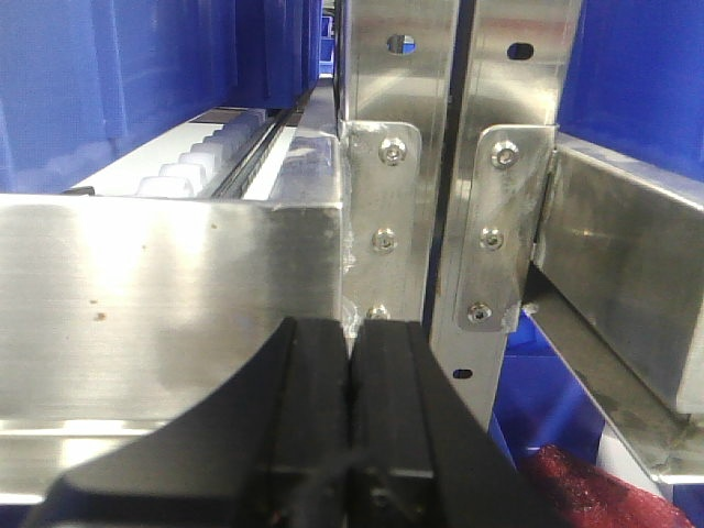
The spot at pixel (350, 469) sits 2.8 in from the camera.
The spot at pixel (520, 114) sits 10.5 in from the camera.
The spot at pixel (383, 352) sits 3.8 in from the camera.
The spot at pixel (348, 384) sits 3.5 in from the camera.
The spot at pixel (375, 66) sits 9.8 in from the camera.
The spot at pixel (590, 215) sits 10.0 in from the camera.
